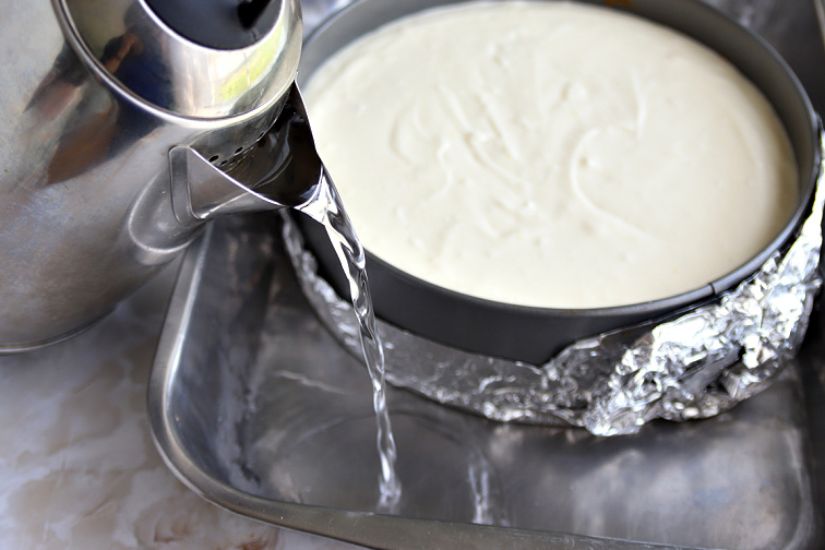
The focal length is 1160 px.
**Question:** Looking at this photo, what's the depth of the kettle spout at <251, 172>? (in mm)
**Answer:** 416 mm.

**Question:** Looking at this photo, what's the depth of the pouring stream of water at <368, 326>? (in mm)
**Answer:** 455 mm.

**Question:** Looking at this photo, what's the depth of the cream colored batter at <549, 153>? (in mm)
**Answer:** 518 mm.

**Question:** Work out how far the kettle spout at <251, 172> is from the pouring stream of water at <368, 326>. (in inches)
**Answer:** 3.2 in.

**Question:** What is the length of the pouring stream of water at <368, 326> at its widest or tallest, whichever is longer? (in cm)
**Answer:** 13.3 cm.

